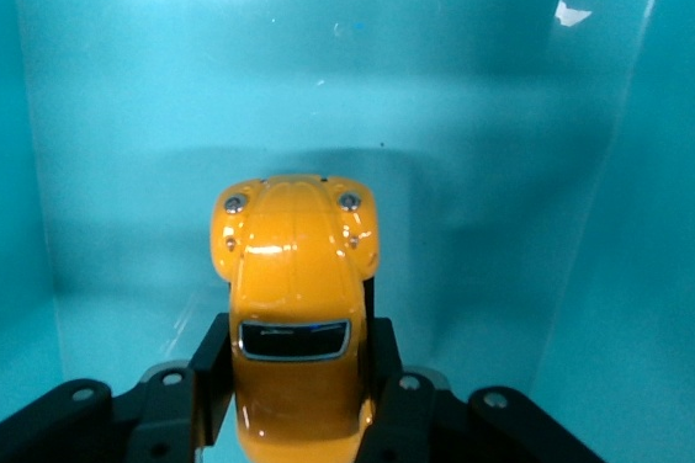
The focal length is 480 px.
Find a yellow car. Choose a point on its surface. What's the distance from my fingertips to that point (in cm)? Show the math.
Where the fingertips would meet: pixel (302, 359), depth ≈ 16.4 cm
Yellow car: pixel (295, 238), depth ≈ 12.7 cm
Ahead = object depth - fingertip depth = 12.7 - 16.4 = -3.7 cm
Right of the fingertips ≈ 0.0 cm
Down from the fingertips ≈ -4.6 cm
Distance = √(ahead² + right² + down²) = √((-3.7)² + 0.0² + (-4.6)²) = 5.9 cm
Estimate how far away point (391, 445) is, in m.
0.09
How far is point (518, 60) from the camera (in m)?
0.17
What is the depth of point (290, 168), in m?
0.19
